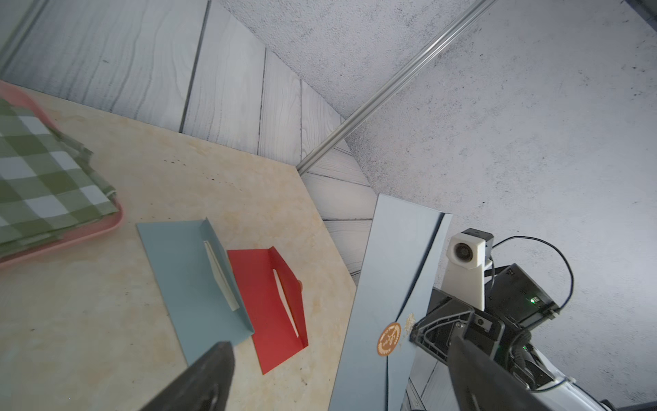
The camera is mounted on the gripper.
Question: Would the held envelope @ column 391, row 276 need a longer hook than the red opened envelope @ column 266, row 302 to pull it in to the camera?
Answer: No.

Question: Suppose the red opened envelope @ column 266, row 302 is dragged straight away from the round orange seal. Which way does it move in the camera's view, right or left?
Answer: Left.

Question: Pushing the round orange seal over toward the red opened envelope @ column 266, row 302: right or left, camera view?
Answer: Left.

Question: If the camera moved only as far as the held envelope @ column 391, row 276 is away, would it still fall short of the red opened envelope @ column 266, row 302?
Answer: Yes.

